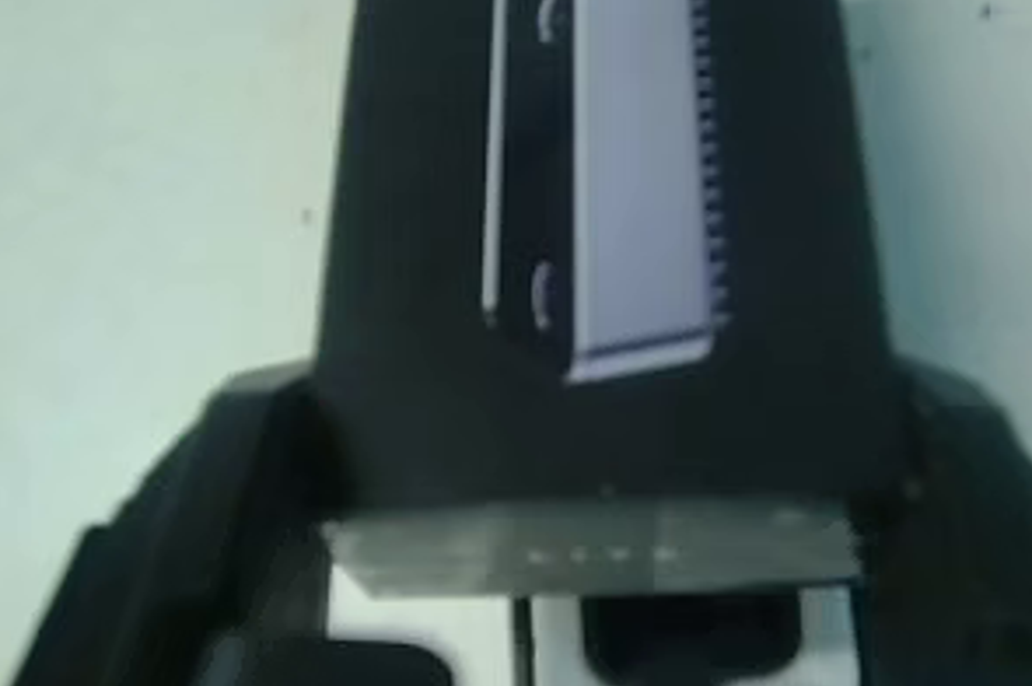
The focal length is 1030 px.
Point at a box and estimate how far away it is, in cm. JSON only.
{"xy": [603, 372], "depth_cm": 9.8}
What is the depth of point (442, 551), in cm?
10.0
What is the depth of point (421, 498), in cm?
9.5
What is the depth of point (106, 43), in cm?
20.6
